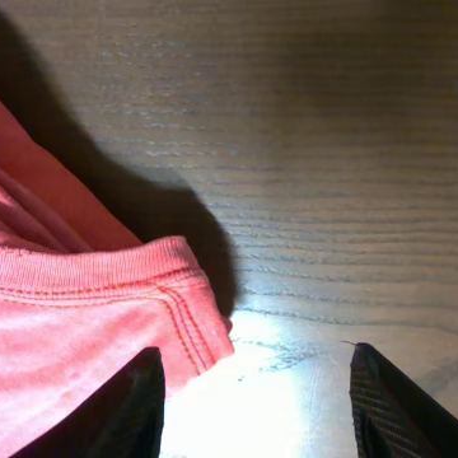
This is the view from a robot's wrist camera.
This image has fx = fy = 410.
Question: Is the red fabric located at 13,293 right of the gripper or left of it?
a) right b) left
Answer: b

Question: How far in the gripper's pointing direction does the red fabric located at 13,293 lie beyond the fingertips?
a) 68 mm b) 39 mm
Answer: b

